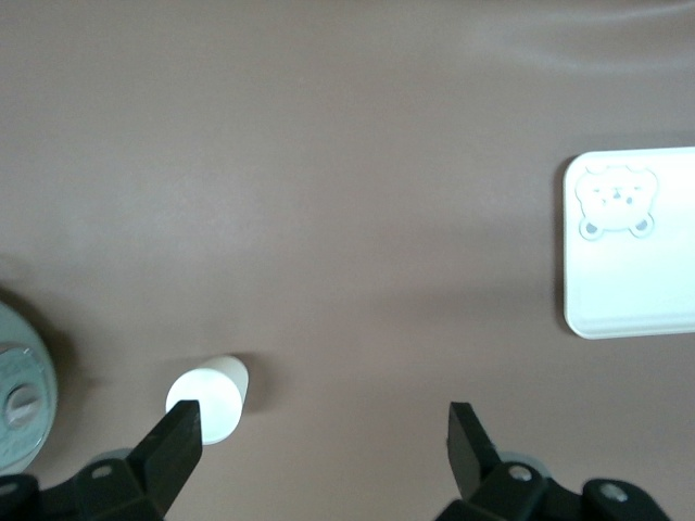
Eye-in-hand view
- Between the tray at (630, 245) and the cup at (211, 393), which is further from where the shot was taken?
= tray
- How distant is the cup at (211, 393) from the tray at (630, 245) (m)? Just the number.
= 0.510
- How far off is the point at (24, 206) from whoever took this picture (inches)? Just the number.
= 18.9
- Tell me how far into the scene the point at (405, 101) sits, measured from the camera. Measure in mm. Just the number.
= 484
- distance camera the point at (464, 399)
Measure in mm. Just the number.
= 518
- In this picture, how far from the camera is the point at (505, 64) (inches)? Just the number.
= 19.1
